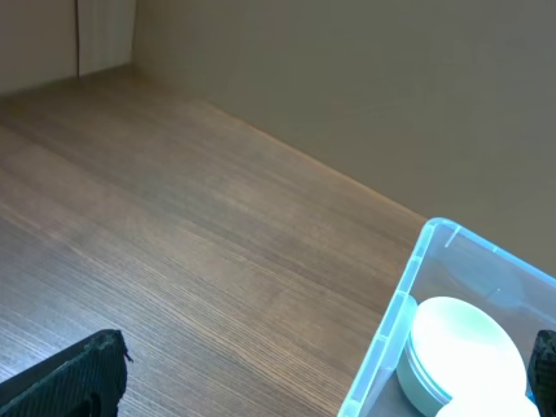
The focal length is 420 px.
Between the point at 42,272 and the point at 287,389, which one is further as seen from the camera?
the point at 42,272

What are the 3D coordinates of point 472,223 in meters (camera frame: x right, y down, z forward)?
(0.301, 0.023, 0.619)

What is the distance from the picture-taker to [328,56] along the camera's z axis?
1.991 feet

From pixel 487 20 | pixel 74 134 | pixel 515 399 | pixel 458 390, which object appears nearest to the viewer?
pixel 515 399

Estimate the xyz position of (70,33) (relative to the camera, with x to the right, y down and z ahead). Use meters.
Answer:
(-0.304, -0.261, 0.660)

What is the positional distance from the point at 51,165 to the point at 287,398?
15.27 inches

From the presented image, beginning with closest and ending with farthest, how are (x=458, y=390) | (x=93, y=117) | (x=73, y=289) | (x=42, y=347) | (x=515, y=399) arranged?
(x=515, y=399) → (x=458, y=390) → (x=42, y=347) → (x=73, y=289) → (x=93, y=117)

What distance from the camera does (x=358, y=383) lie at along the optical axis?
25.2 cm

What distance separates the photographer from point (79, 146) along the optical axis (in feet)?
1.887

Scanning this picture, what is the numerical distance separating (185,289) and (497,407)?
302mm

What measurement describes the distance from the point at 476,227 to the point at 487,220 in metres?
0.021

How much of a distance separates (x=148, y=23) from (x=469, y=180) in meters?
0.585

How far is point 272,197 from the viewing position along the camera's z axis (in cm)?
59.3

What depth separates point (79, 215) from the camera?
0.487m

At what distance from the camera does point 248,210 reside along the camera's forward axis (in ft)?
1.842

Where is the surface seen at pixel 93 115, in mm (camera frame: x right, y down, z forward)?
(-260, -133, 635)

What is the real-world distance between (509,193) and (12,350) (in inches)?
23.48

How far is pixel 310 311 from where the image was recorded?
1.507 ft

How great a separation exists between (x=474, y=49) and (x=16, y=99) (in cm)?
62.1

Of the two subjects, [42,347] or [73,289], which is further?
[73,289]

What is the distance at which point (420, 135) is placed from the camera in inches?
23.38

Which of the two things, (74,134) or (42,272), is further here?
(74,134)

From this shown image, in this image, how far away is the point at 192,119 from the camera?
69.5cm
